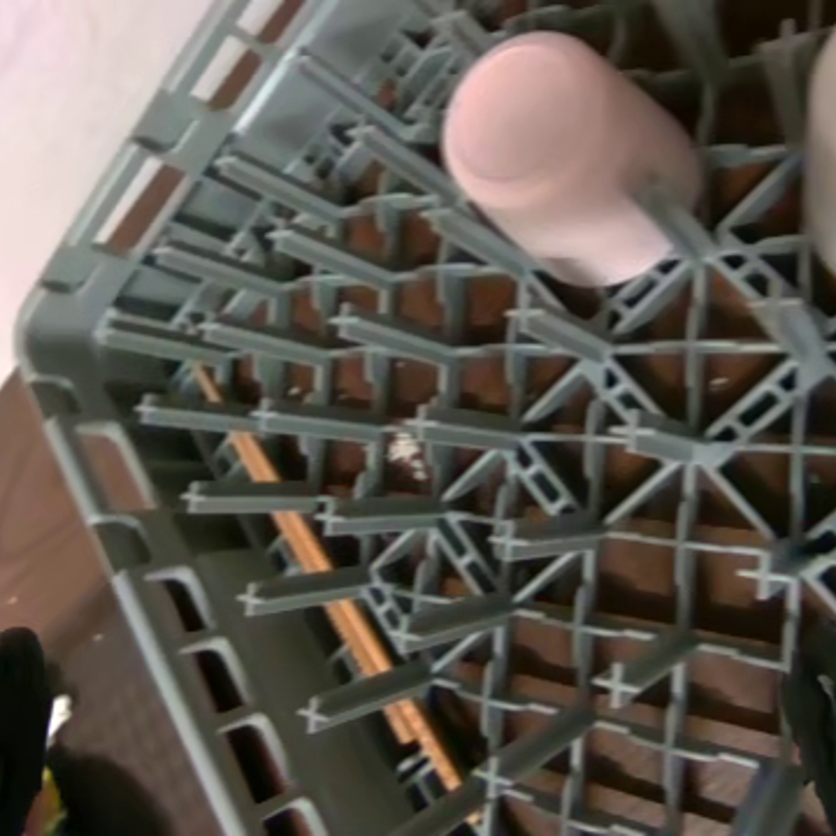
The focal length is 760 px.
If the gripper closed right now aiming at the pink cup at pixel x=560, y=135, on which side of the pink cup, from the camera's view, would the gripper close, right or left?
Answer: left
If every pixel's x were replaced by width minus x, which side would the pink cup land on, left or right?
Answer: left
